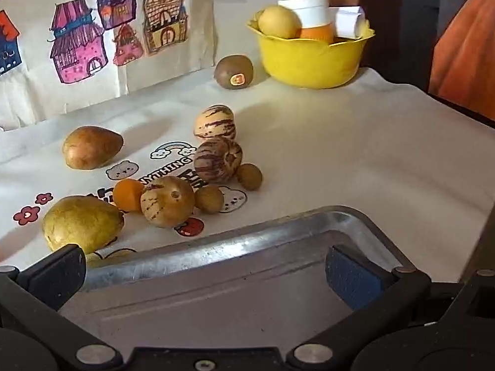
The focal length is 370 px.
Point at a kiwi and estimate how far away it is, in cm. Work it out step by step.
Position in the image: (233, 71)
Edge pixels: (213, 72), (253, 72)
Size in pixels = 253 - 213 = 40 px
Physical size: about 6.6 cm
Depth = focal length * physical size / size in pixels = 370 * 6.6 / 40 = 61.0 cm
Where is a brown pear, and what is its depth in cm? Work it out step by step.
Position in the image: (92, 147)
Edge pixels: (92, 125), (92, 169)
Size in pixels = 169 - 125 = 44 px
Physical size: about 5.1 cm
Depth = focal length * physical size / size in pixels = 370 * 5.1 / 44 = 42.9 cm
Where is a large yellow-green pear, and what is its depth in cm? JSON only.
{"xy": [83, 224], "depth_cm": 29.7}
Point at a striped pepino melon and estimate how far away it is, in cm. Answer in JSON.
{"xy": [168, 200], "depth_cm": 33.3}
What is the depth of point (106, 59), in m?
0.496
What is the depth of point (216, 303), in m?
0.278
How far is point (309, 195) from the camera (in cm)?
37.8
